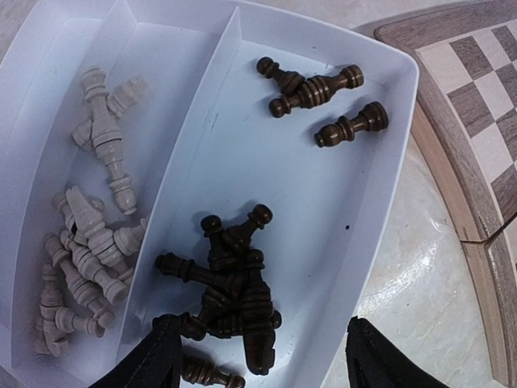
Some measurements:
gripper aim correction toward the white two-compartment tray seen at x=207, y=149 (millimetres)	30 to the left, 40 up
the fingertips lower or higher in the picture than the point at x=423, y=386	higher
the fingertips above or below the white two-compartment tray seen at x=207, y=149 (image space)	below
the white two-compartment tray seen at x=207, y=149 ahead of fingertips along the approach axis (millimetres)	90
